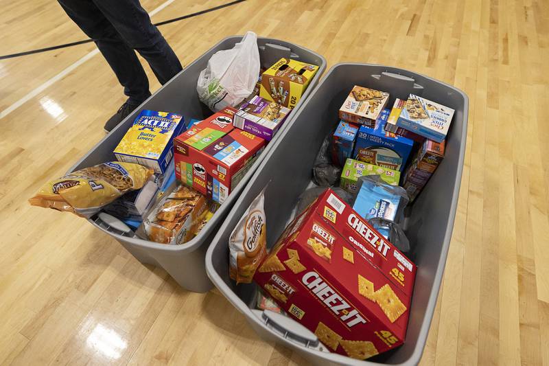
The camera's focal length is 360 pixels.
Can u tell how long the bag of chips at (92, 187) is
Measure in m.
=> Approx. 0.319m
